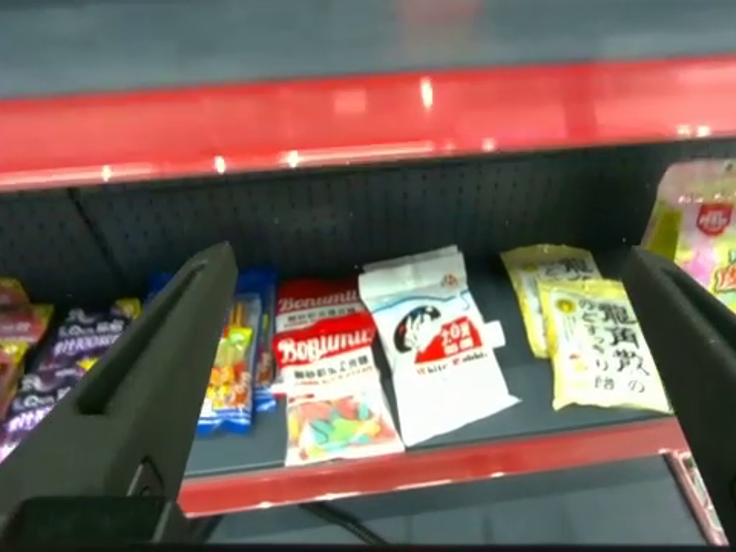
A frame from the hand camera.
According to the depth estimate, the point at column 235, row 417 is 22 in from the camera.
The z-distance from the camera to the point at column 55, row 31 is 13 in.
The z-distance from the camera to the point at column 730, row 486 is 3 in.
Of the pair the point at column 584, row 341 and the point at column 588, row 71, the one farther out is the point at column 584, row 341.
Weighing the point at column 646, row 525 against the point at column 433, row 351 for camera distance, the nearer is the point at column 433, row 351.
